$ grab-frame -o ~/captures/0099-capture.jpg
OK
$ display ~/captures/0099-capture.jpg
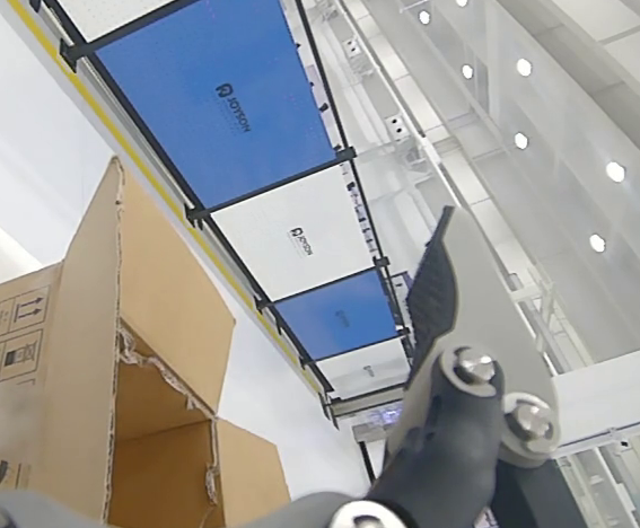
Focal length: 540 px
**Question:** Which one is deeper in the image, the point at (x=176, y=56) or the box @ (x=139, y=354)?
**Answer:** point at (x=176, y=56)

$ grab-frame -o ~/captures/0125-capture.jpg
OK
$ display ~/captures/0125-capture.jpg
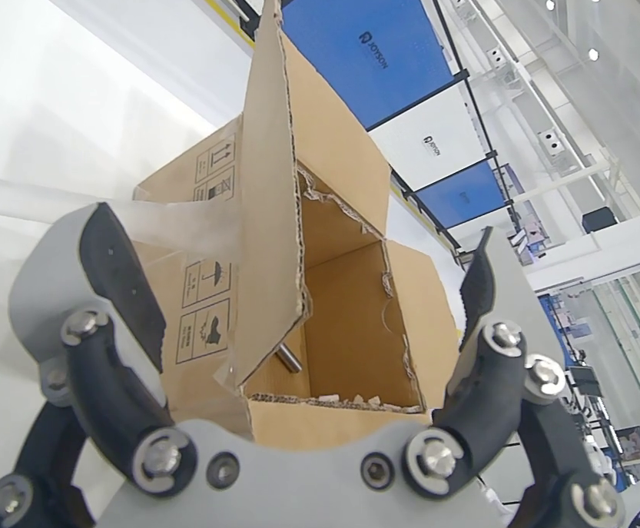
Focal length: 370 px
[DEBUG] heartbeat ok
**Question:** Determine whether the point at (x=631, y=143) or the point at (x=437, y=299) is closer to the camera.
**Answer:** point at (x=437, y=299)

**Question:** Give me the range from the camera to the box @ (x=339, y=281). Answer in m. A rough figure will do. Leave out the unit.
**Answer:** 0.6

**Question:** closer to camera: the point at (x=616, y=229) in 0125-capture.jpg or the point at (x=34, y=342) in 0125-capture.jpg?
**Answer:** point at (x=34, y=342) in 0125-capture.jpg

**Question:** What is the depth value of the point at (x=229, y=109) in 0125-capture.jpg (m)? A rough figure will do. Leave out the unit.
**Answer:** 1.7

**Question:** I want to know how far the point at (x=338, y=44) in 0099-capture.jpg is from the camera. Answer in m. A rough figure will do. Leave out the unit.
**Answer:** 8.4

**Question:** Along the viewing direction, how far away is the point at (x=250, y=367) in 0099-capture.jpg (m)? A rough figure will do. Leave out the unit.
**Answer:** 3.8

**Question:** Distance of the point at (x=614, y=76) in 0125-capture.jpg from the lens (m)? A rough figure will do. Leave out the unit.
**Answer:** 6.5

